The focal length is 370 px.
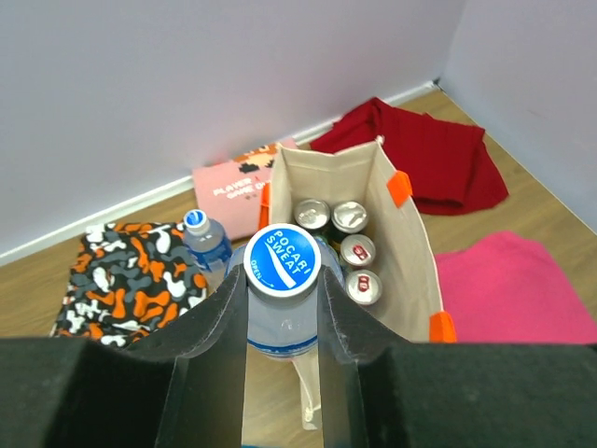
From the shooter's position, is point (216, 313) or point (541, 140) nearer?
point (216, 313)

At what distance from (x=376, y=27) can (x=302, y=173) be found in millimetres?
410

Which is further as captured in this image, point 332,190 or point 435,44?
point 435,44

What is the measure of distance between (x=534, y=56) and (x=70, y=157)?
0.887 metres

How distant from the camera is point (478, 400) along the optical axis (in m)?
0.030

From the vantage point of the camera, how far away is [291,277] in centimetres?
13.3

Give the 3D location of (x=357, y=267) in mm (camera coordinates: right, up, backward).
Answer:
(84, -58, -545)

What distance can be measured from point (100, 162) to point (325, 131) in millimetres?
485

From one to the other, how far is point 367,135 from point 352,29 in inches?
8.26

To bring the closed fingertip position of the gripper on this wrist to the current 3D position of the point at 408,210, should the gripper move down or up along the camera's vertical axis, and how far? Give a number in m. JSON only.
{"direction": "up", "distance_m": 0.041}

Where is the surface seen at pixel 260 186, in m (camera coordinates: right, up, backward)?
(-0.083, 0.087, -0.757)

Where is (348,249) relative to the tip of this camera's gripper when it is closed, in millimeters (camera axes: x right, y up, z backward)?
(78, -13, -403)

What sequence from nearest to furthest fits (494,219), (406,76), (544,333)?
(544,333) → (494,219) → (406,76)

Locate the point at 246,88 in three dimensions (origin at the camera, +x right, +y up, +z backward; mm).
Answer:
(-104, 267, -694)

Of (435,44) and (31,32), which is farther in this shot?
(435,44)

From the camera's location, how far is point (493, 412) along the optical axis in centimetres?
3.0

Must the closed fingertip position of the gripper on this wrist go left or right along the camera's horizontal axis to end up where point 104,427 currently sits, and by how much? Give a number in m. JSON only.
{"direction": "left", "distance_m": 0.017}

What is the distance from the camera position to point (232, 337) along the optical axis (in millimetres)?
97

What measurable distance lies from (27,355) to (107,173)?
75.9cm

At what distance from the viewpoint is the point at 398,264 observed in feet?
1.700

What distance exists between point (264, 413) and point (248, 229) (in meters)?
0.324

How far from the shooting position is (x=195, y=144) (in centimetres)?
74.5

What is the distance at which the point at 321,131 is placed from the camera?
2.849ft

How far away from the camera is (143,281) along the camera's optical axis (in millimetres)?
657

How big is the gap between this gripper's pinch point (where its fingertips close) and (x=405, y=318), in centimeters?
38.5

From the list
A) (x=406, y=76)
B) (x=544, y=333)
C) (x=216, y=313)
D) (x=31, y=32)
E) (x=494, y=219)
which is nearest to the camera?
(x=216, y=313)

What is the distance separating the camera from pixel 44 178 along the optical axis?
0.642 m
